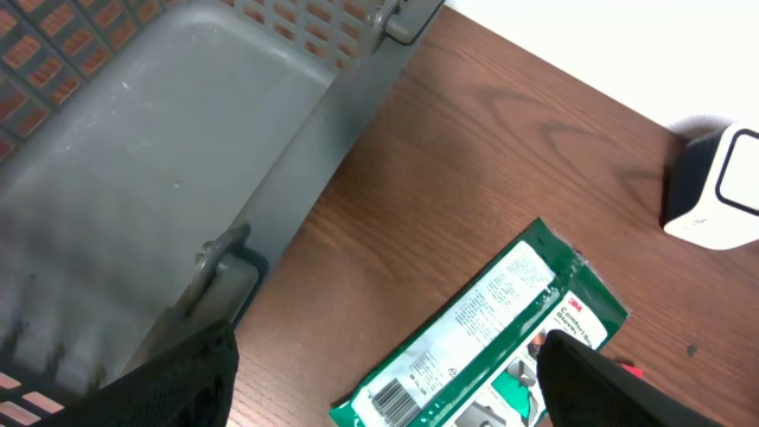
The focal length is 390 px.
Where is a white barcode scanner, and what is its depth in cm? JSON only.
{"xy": [713, 197], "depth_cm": 40.9}
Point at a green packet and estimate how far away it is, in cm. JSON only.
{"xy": [459, 371], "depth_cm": 35.9}
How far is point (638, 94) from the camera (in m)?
0.490
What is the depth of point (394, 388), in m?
0.349
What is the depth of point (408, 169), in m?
0.428
